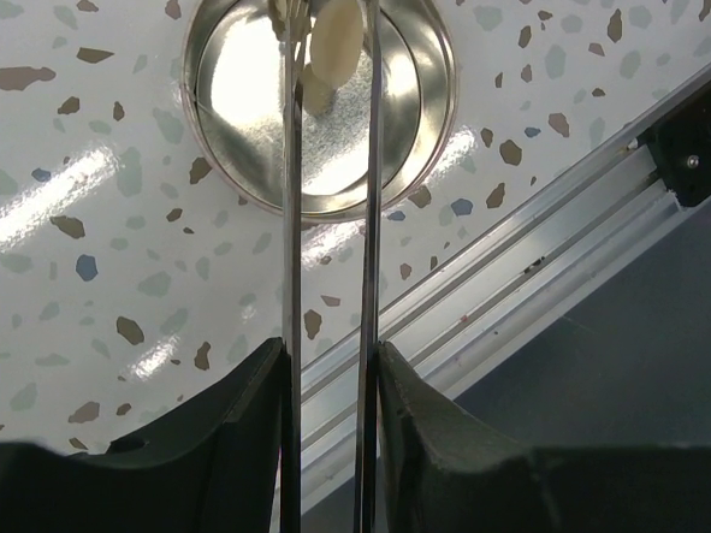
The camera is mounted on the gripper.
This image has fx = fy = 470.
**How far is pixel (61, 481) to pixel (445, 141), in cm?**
28.2 centimetres.

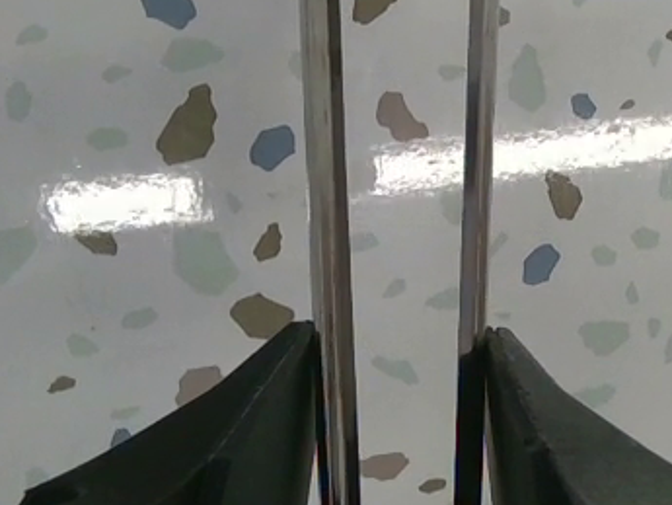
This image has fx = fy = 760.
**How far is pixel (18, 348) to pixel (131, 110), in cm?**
8.6 centimetres.

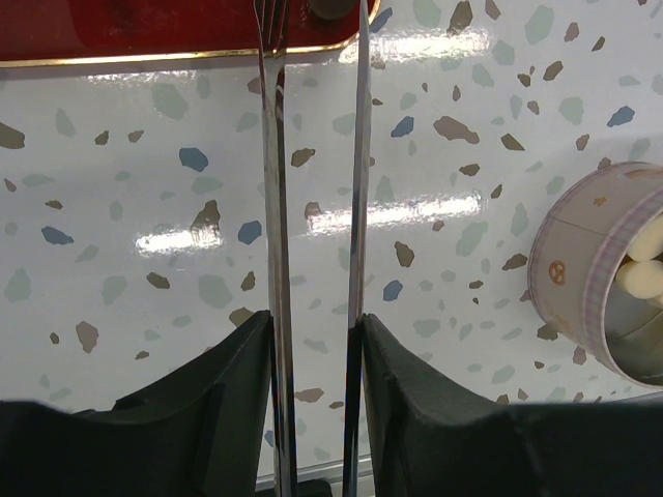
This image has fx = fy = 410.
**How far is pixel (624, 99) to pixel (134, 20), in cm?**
28.9 centimetres.

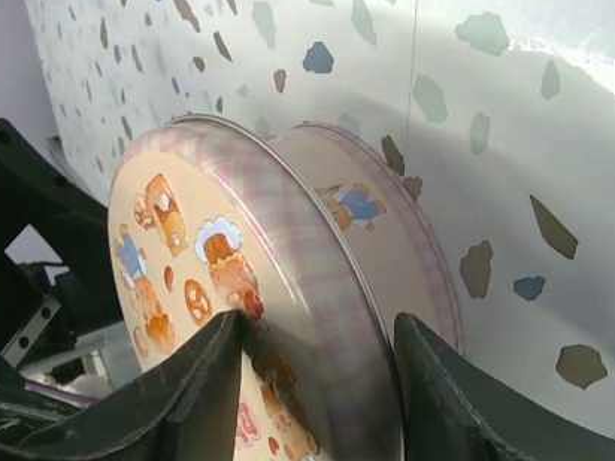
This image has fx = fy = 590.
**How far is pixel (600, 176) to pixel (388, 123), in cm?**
7.4 centimetres.

